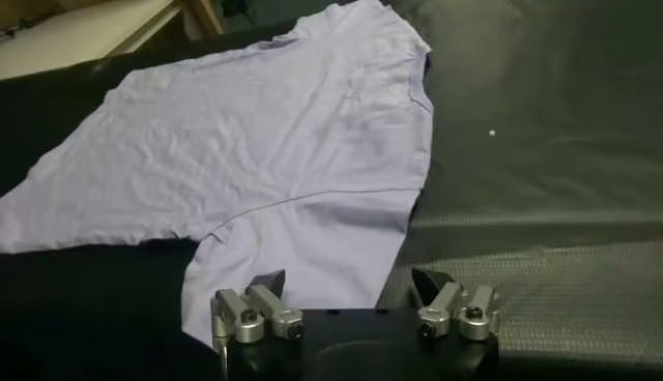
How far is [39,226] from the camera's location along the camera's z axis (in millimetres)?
368

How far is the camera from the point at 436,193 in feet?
0.927

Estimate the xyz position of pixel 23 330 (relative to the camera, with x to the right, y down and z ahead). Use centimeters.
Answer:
(-26.0, 11.3, 28.4)

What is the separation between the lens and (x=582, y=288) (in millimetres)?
208

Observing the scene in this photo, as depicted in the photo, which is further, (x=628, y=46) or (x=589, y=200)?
(x=628, y=46)

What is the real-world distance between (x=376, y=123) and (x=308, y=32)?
0.910 feet

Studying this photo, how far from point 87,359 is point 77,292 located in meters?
0.073

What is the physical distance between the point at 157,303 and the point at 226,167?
0.146 metres

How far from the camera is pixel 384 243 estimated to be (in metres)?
0.258

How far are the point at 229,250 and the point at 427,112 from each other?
22.5cm

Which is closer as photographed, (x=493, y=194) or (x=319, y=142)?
(x=493, y=194)

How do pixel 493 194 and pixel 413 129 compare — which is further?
pixel 413 129

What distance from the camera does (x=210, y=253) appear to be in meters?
0.282

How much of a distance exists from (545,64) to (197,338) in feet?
1.417

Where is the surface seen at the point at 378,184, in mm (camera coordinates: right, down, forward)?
(38, -9, 289)

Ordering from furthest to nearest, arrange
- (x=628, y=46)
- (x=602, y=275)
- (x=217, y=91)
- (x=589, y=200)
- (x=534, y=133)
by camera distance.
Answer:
1. (x=217, y=91)
2. (x=628, y=46)
3. (x=534, y=133)
4. (x=589, y=200)
5. (x=602, y=275)

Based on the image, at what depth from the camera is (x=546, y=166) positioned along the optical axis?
10.84 inches

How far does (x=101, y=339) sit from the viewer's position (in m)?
0.262

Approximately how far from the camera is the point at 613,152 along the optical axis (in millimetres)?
269

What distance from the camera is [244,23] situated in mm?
3149

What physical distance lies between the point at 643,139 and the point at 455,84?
0.176 meters

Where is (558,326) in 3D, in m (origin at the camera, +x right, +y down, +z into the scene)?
(0.132, 0.076, 0.197)

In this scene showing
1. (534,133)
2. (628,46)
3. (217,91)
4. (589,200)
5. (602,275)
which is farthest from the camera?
(217,91)
